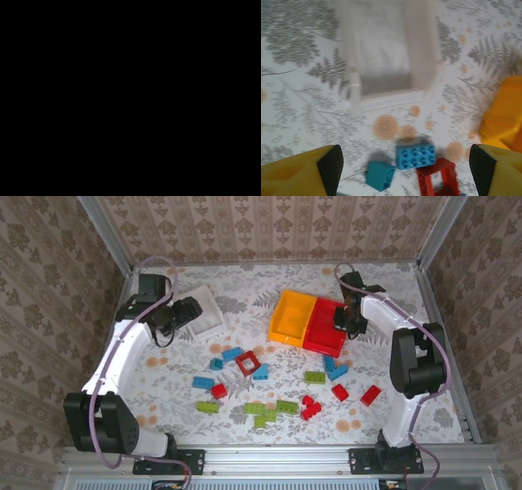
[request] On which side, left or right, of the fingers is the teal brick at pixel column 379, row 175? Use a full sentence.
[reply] The teal brick at pixel column 379, row 175 is positioned to the gripper's left.
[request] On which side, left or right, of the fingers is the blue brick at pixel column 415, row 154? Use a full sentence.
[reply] The blue brick at pixel column 415, row 154 is positioned to the gripper's right.
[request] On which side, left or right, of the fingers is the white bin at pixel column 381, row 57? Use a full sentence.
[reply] The white bin at pixel column 381, row 57 is positioned to the gripper's left.
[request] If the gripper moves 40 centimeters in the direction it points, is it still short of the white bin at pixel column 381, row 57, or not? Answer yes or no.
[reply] no
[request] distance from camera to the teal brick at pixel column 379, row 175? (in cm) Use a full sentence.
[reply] The z-distance from the camera to the teal brick at pixel column 379, row 175 is 24 centimeters.
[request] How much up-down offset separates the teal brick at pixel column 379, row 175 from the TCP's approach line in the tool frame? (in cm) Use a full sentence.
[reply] On the wrist cam picture, the teal brick at pixel column 379, row 175 is away from where the fingers aim, vertically, by 14 centimeters down.
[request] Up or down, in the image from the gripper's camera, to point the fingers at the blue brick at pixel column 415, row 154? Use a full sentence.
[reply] To point right at the blue brick at pixel column 415, row 154, the image-frame shift for the gripper is down.
